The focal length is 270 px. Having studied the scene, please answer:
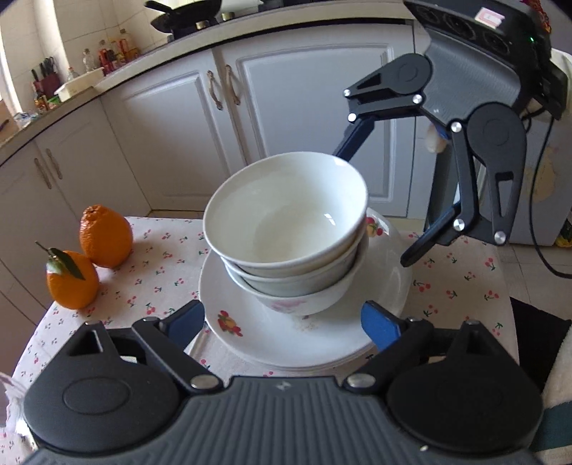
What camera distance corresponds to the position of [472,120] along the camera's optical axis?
12.4 cm

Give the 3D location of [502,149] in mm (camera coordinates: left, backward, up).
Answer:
(-128, -109, 53)

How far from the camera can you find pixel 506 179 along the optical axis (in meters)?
0.109

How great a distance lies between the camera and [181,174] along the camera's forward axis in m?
1.069

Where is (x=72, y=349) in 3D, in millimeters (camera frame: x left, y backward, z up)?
(68, -60, -35)

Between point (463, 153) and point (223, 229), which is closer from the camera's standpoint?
point (463, 153)

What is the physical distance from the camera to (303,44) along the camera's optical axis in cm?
59.3

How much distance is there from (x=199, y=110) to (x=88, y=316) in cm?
78.0

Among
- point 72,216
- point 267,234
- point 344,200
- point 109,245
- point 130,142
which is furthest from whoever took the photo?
point 130,142

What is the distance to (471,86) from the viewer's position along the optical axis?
12.0cm

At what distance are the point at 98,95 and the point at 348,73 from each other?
1.029 m

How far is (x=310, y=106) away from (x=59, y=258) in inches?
29.29

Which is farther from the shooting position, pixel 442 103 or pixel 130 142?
pixel 130 142

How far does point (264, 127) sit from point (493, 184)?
813 millimetres

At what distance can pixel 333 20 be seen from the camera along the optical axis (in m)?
0.515

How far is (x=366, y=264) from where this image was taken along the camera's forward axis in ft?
0.791

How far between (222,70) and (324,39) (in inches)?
12.94

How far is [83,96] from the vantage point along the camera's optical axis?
0.737 m

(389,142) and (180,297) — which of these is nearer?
(180,297)

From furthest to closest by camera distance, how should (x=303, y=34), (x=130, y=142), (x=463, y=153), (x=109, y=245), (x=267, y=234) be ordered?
(x=130, y=142) > (x=303, y=34) > (x=109, y=245) > (x=267, y=234) > (x=463, y=153)

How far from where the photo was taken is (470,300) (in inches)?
8.07

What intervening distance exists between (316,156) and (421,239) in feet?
0.327

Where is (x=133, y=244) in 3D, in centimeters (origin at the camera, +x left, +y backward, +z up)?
(23.4, -36.8, -0.6)
